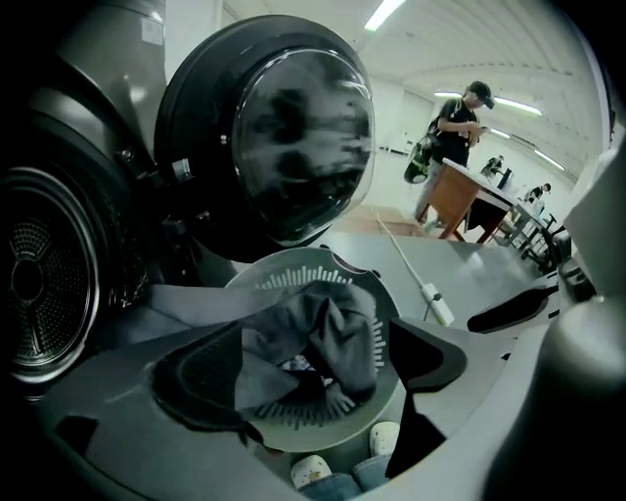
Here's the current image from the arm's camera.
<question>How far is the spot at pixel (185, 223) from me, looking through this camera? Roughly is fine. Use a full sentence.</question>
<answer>As far as I can tell, the spot at pixel (185, 223) is 15 centimetres from the camera.</answer>
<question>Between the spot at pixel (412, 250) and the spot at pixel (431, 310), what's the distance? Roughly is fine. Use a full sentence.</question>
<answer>Going straight from the spot at pixel (412, 250) to the spot at pixel (431, 310) covers 35 centimetres.</answer>
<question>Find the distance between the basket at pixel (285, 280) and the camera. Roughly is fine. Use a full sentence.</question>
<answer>The camera sees the basket at pixel (285, 280) at a depth of 37 centimetres.</answer>
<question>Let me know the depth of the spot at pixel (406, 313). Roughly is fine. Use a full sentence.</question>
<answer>In camera coordinates, the spot at pixel (406, 313) has a depth of 51 centimetres.</answer>
